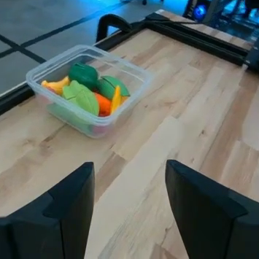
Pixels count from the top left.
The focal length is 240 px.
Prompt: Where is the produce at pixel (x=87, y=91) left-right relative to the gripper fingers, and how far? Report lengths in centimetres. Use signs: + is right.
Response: -4.4

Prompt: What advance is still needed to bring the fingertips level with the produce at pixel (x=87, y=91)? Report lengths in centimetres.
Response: 28.8

